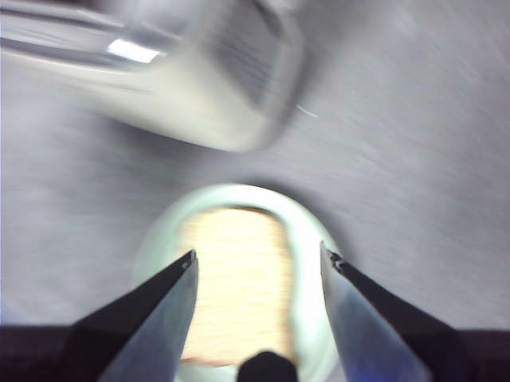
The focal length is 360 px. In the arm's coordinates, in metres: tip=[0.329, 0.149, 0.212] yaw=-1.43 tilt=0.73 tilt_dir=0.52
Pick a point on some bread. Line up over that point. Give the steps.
Bread: pixel (239, 278)
Where the gripper would land: (332, 284)
Error right in the picture ~ -0.086 m
Error up in the picture ~ 0.004 m
Picture right, in the arm's axes = (cos(yaw), sin(yaw)) = (cos(-1.43), sin(-1.43)) = (0.140, -0.990)
Picture up, in the arm's axes = (-sin(yaw), cos(yaw)) = (0.990, 0.140)
Move = error right * picture right + error up * picture up = -0.086 * (0.140, -0.990) + 0.004 * (0.990, 0.140) = (-0.008, 0.086) m
Goal = tip + move = (0.329, 0.149) + (-0.008, 0.086) = (0.321, 0.235) m
Length of the move = sqrt((-0.008)**2 + 0.086**2) = 0.086 m
Lined up before the move (within 0.02 m)? 0.086 >= 0.02, so no
